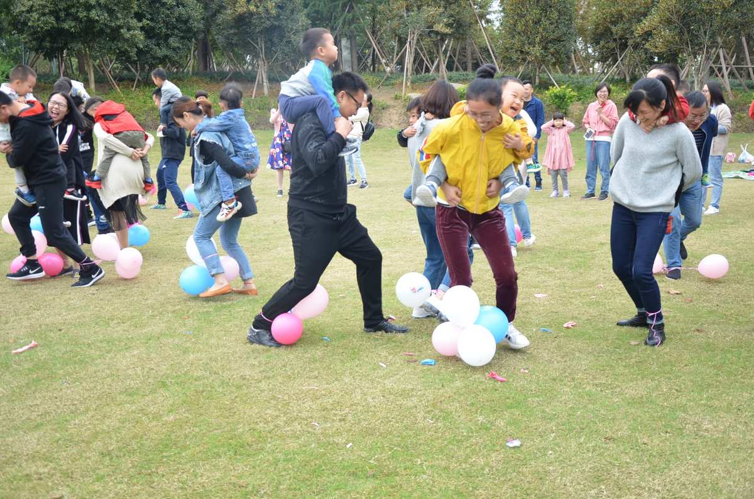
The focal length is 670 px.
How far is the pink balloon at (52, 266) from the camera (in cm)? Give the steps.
Opposite edges: (38, 262), (63, 262)
Actual span ≈ 26.1 cm
Span in the image = 63 - 38 = 25 px
Depth = focal length × actual span / span in the image = 670 × 26.1 / 25 = 699.5 cm
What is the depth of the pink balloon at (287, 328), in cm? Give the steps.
Opposite edges: (287, 312), (287, 345)
Actual span ≈ 23.8 cm
Span in the image = 345 - 312 = 33 px
Depth = focal length × actual span / span in the image = 670 × 23.8 / 33 = 483.2 cm
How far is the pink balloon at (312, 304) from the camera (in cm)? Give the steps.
Opposite edges: (299, 317), (327, 291)
Actual span ≈ 29.0 cm
Span in the image = √((327 - 299)² + (317 - 291)²) = 38 px
Depth = focal length × actual span / span in the image = 670 × 29.0 / 38 = 511.3 cm
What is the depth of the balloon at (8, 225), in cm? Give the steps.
Opposite edges: (4, 215), (12, 235)
Actual span ≈ 25.2 cm
Span in the image = √((12 - 4)² + (235 - 215)²) = 22 px
Depth = focal length × actual span / span in the image = 670 × 25.2 / 22 = 767.5 cm
